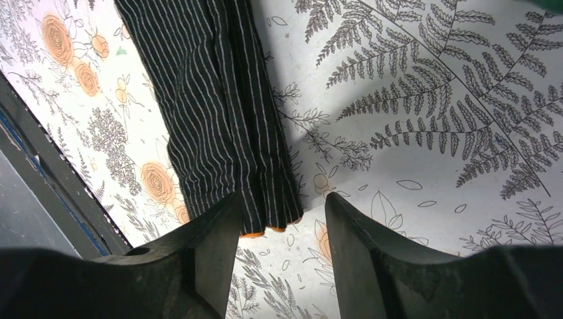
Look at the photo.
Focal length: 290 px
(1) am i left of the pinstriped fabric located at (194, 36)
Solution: No.
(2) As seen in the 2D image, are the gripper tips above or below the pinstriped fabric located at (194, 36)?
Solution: Below.
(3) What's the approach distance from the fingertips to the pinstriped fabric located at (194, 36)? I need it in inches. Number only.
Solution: 3.0
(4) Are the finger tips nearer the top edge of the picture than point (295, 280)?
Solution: Yes.
